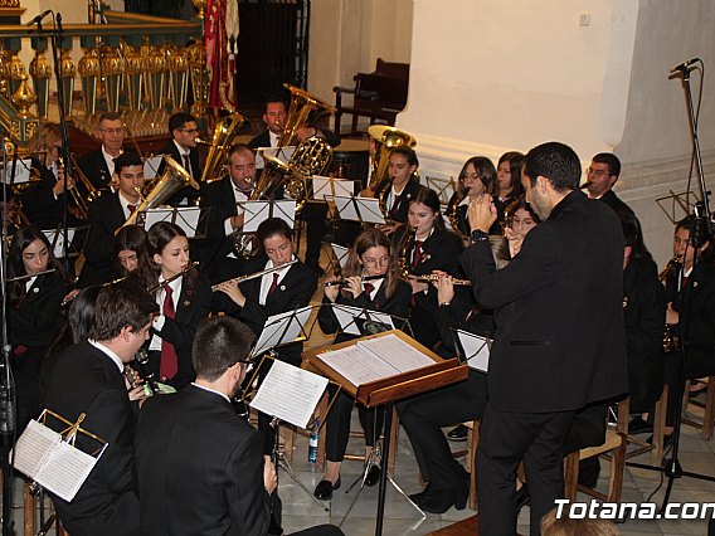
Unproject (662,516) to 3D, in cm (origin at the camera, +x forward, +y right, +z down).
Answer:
(540, 166, 135)

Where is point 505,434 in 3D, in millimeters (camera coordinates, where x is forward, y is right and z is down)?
(4410, 660, 745)

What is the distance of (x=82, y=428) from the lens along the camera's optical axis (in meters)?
3.75

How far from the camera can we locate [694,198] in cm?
886

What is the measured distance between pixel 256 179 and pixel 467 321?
9.22 feet

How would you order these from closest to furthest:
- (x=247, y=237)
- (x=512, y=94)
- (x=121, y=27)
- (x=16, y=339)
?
(x=16, y=339) < (x=247, y=237) < (x=512, y=94) < (x=121, y=27)

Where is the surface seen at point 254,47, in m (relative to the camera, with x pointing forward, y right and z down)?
(15.19, -1.58, -3.41)

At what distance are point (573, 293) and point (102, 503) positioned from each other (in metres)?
2.10

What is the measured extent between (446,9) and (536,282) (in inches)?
215

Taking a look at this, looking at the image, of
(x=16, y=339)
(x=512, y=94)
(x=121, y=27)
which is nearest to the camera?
(x=16, y=339)

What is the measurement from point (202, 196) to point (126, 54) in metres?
4.07

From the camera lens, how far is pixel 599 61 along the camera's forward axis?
26.3 feet

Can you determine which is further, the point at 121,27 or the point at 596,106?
the point at 121,27

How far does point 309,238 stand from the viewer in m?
8.70

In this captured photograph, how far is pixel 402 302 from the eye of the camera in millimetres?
5912

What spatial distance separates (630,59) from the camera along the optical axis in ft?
26.0

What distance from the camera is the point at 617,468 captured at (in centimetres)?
550

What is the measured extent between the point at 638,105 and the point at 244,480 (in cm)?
584

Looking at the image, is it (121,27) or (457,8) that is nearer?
(457,8)

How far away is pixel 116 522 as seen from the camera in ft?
12.9

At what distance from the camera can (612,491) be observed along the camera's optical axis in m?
5.55

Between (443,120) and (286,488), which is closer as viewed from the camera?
(286,488)

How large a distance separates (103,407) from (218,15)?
882 cm
